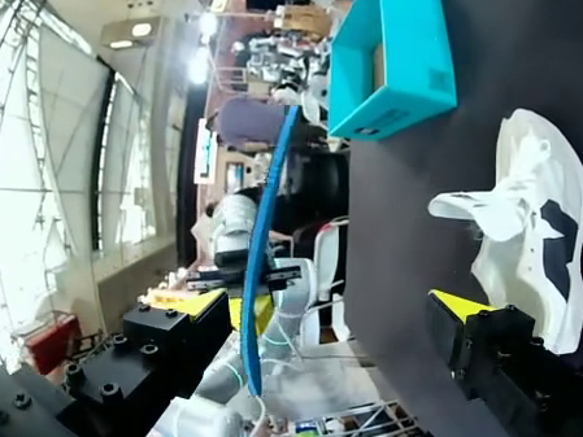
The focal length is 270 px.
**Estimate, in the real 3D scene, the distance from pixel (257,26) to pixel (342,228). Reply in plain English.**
A straight line from pixel (257,26) to pixel (342,228) would be 562.9 centimeters long.

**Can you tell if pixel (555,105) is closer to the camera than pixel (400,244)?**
yes

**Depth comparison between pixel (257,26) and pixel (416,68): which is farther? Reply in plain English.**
Between pixel (257,26) and pixel (416,68), the object deeper in the scene is pixel (257,26).

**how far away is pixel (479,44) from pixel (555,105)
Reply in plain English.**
Going straight from pixel (555,105) to pixel (479,44) covers 17.9 centimeters.

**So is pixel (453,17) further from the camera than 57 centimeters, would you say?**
no

